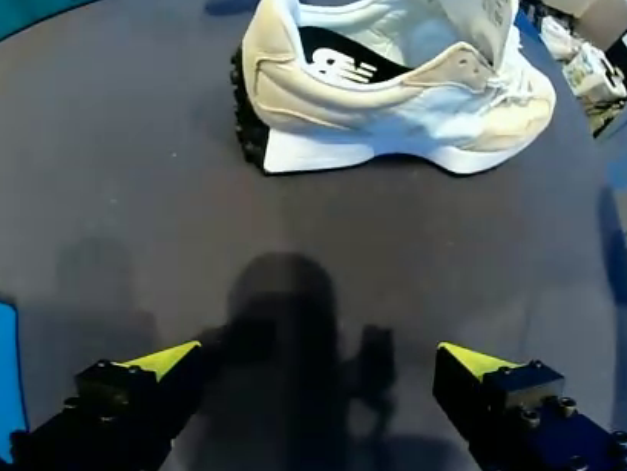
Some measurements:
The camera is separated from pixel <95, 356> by 0.19 m.
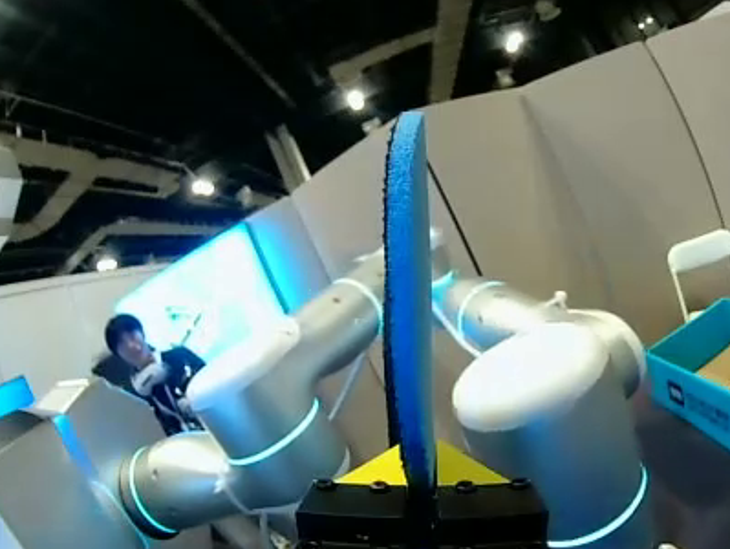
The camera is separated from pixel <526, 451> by 0.16 m.
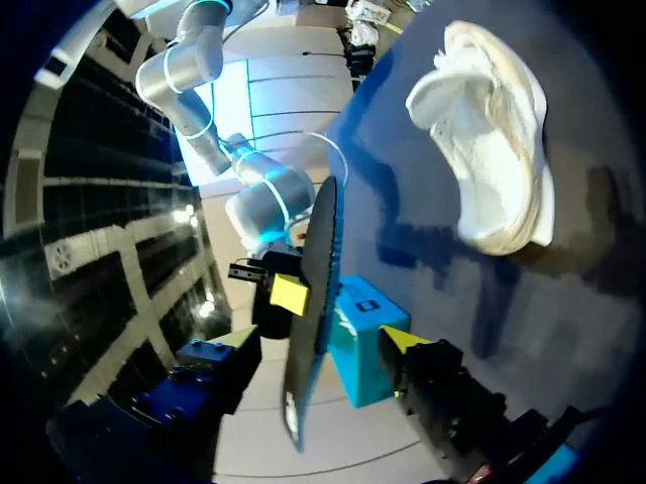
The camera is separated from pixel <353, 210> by 0.77 m.
